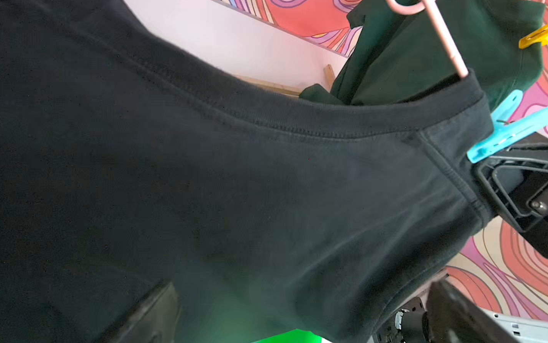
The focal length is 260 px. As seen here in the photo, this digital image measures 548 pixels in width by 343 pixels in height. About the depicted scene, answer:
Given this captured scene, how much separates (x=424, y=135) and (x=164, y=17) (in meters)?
0.531

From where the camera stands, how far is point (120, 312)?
0.594 ft

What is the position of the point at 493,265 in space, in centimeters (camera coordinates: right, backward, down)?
(59.0, -65.6, 23.6)

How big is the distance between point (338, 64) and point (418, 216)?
745 millimetres

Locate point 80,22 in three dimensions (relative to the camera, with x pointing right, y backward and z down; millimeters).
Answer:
(-75, -105, -55)

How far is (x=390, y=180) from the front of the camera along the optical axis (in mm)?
171

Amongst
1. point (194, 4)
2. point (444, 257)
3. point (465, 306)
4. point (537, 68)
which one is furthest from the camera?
point (194, 4)

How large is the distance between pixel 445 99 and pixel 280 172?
11.2 centimetres

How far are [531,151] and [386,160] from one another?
0.122 m

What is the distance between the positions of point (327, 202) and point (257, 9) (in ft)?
2.180

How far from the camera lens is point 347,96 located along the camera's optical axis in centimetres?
62.8

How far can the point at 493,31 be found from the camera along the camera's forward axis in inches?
12.48

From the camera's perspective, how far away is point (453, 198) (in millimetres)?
176

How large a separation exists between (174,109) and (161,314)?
86 millimetres

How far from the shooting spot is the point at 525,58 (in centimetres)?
27.5

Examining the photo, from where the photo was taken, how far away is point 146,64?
12.3cm

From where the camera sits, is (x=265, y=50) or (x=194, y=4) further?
(x=265, y=50)

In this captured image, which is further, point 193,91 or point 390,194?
point 390,194

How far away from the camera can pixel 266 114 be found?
5.47 inches

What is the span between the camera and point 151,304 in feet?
0.293

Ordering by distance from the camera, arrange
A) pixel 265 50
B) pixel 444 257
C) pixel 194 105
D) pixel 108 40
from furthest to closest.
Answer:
pixel 265 50 → pixel 444 257 → pixel 194 105 → pixel 108 40

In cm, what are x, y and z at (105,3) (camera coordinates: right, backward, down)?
(-6.6, -10.3, -6.2)

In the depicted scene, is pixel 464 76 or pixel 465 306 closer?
pixel 465 306
